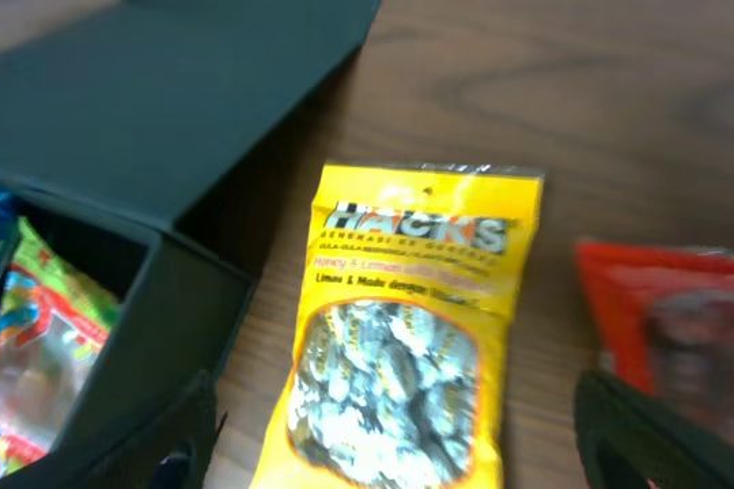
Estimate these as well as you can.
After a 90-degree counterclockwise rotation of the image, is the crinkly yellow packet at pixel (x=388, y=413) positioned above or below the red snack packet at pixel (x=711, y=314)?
below
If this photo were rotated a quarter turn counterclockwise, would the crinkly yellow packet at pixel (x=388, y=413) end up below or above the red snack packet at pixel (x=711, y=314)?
below
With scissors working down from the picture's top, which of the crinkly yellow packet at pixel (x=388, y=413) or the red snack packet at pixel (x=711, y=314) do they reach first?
the red snack packet
